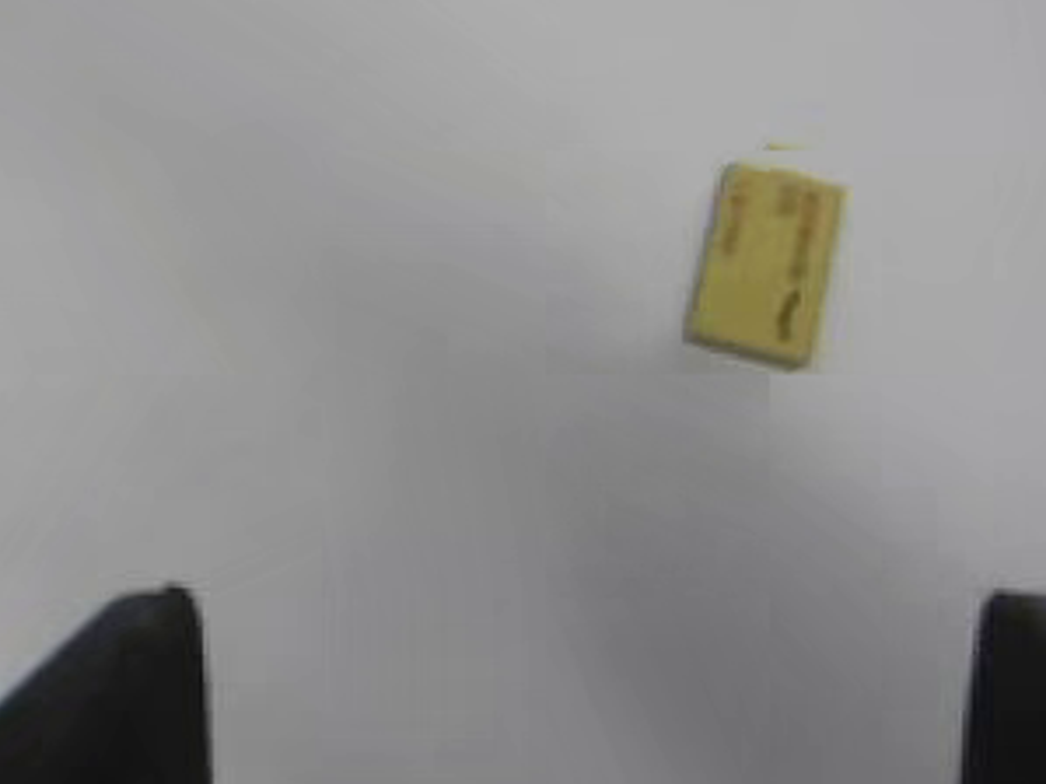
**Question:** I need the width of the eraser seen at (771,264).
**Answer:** 22 millimeters

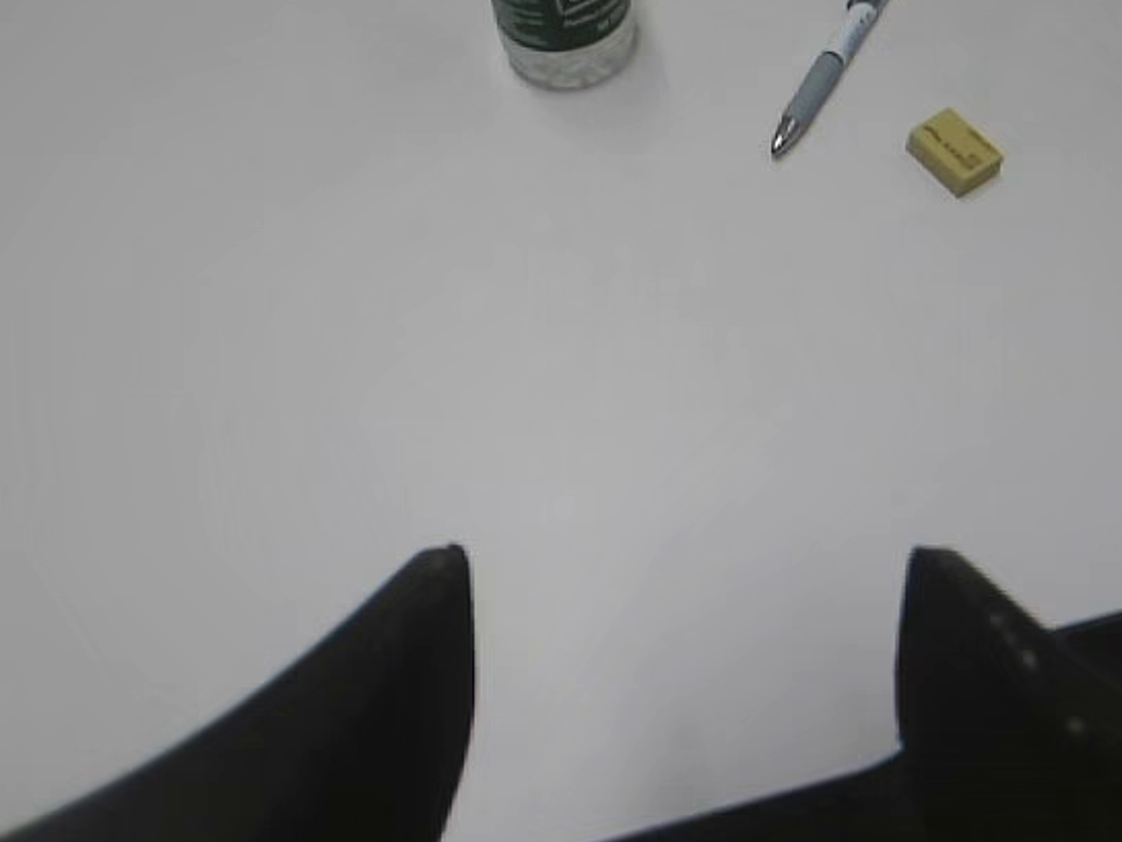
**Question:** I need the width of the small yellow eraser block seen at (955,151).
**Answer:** 35 millimeters

